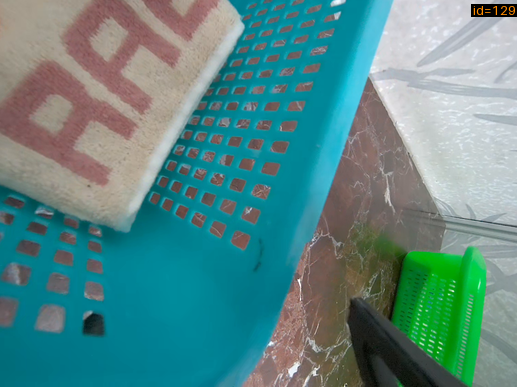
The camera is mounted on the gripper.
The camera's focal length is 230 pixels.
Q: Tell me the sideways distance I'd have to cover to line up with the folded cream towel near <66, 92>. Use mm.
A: Left by 69 mm.
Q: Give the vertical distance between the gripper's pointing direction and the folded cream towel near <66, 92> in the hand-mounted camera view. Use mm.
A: Up by 75 mm.
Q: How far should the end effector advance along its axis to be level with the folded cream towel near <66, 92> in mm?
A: 42 mm.
